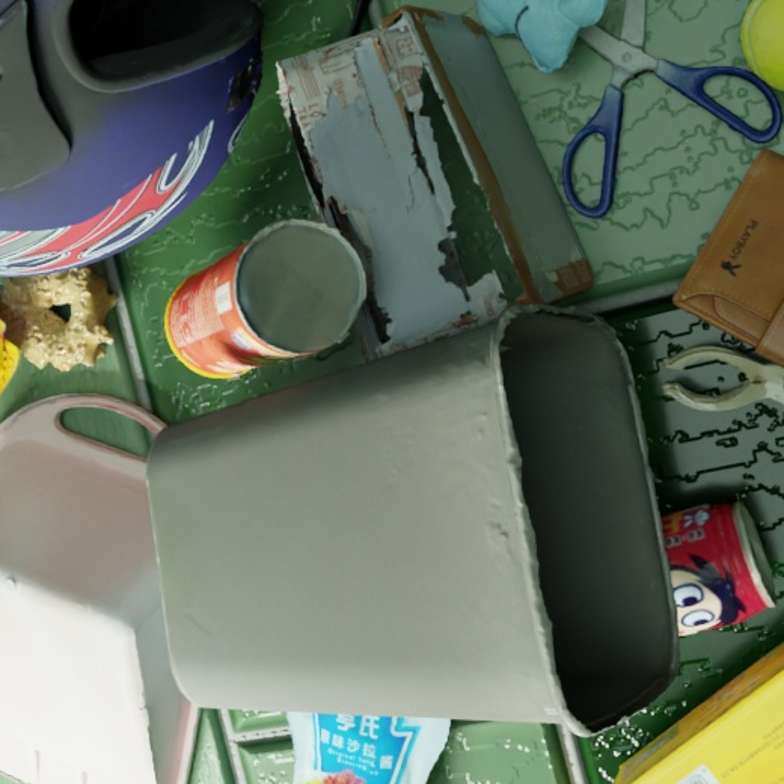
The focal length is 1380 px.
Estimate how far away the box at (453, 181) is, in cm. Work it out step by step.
Edge pixels: (385, 19), (489, 318)
Real size across the view ≈ 17.9 cm
Apparent size = √((489 − 385)² + (318 − 19)²) = 317 px
Distance from the camera = focal length × real size ÷ apparent size = 1380 × 17.9 ÷ 317 = 77.9 cm
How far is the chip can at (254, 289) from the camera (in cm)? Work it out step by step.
Edge pixels: (172, 351), (360, 257)
Real size across the view ≈ 11.9 cm
Apparent size = √((360 − 172)² + (351 − 257)²) = 210 px
Distance from the camera = focal length × real size ÷ apparent size = 1380 × 11.9 ÷ 210 = 78.2 cm
